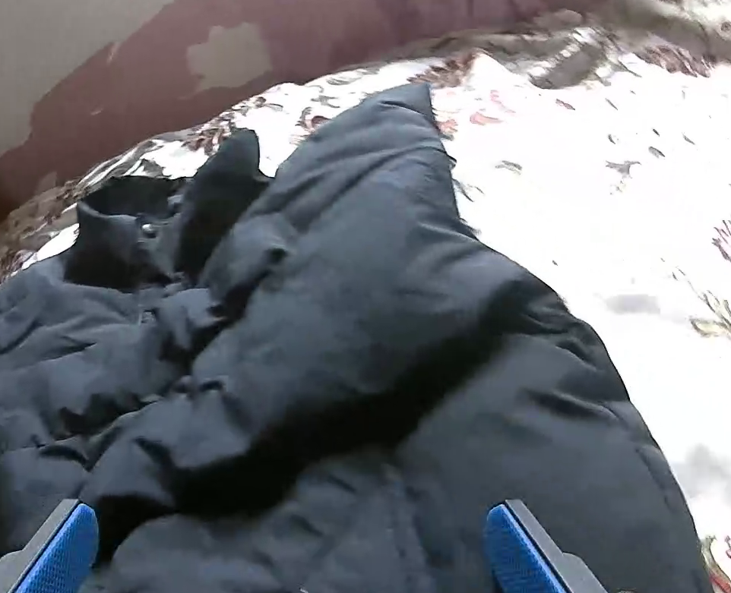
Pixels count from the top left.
camera range to the point at 431,349 ... 20.4 cm
the point at 162,193 compared to the point at 386,263, nearer ... the point at 386,263
camera-to-point at 286,276 distance ... 25.3 cm
the point at 497,296-the point at 391,51 closer to camera ... the point at 497,296
